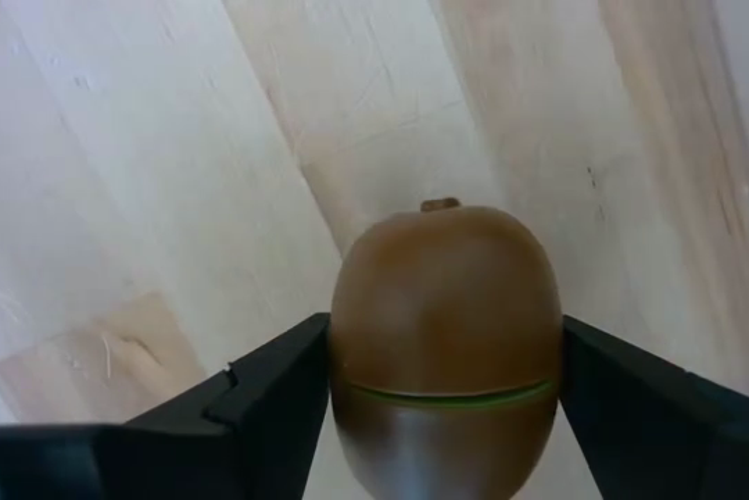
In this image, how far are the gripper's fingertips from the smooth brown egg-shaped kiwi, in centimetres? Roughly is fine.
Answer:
~2 centimeters
